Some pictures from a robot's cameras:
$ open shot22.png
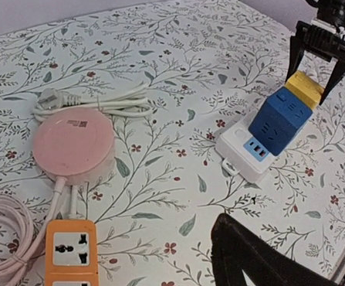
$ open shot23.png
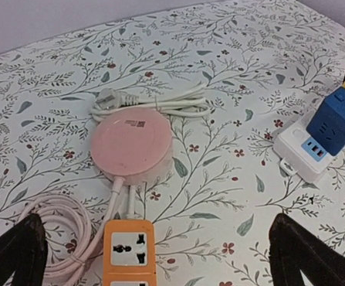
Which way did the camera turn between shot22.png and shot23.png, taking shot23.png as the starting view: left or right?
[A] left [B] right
B
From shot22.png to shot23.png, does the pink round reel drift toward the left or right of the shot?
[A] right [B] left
A
